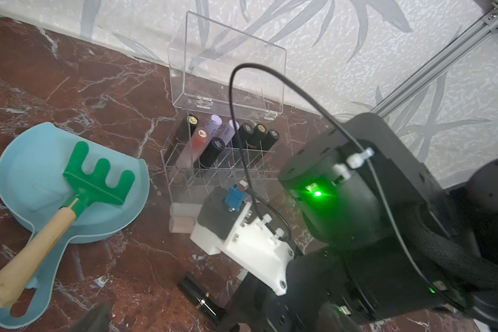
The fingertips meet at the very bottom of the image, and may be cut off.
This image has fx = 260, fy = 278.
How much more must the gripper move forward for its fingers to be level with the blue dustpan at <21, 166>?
roughly 19.0cm
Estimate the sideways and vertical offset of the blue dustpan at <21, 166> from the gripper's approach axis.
20.3cm to the left, 3.4cm down
